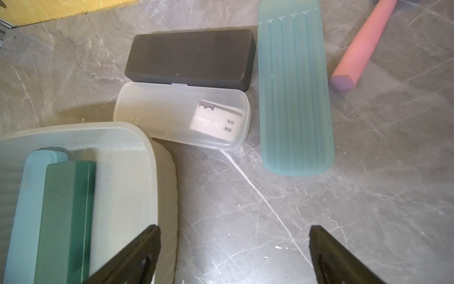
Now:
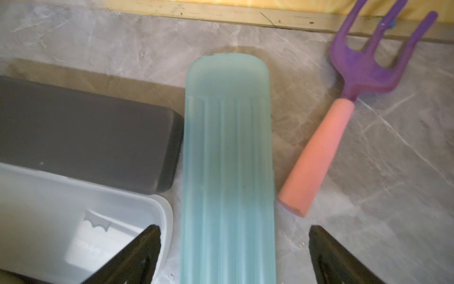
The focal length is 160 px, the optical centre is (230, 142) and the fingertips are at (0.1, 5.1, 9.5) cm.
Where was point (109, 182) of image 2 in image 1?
[212, 81]
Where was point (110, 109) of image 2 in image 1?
[211, 40]
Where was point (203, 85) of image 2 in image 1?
[269, 12]
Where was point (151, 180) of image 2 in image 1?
[239, 72]
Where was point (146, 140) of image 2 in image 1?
[234, 52]
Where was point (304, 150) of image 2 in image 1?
[351, 45]
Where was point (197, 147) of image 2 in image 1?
[267, 54]
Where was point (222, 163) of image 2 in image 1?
[286, 62]
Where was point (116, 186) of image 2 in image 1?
[216, 84]
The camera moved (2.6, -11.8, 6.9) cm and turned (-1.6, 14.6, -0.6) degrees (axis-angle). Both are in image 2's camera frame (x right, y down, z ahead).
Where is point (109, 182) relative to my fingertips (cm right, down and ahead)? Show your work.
Match in image 1: (212, 81)
Lens distortion: small
Without the rotation = (212, 81) rotated by (1.6, -14.6, 0.6) degrees = (169, 71)
Disparity in y = 71 - 182 = -111 px
Pixels from centre = 71 - 142 = -71 px
Depth = (focal length * move down - pixels from centre * move ahead) / disparity = (160 * (-11.8) - (-71) * 6.9) / (-111) = (-1888 - (-489.9)) / (-111) = -1398.1 / (-111) = 12.6 cm
Right of the camera ≈ -9.7 cm
Down from the camera ≈ 2.9 cm
Offset = (right, down, depth) - fingertips = (-9.7, 2.9, 12.6) - (0.1, 5.1, 9.5) = (-9.8, -2.2, 3.1) cm
Is that point where the fingertips would close? no
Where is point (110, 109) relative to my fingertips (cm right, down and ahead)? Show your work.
Match in image 1: (211, 40)
Lens distortion: small, but non-square pixels can throw off triangulation
Depth by eye ≈ 14.8 cm
Right of the camera ≈ -11.2 cm
Down from the camera ≈ -2.9 cm
Offset = (right, down, depth) - fingertips = (-11.2, -2.9, 14.8) - (0.1, 5.1, 9.5) = (-11.3, -8.0, 5.3) cm
Is that point where the fingertips would close? no
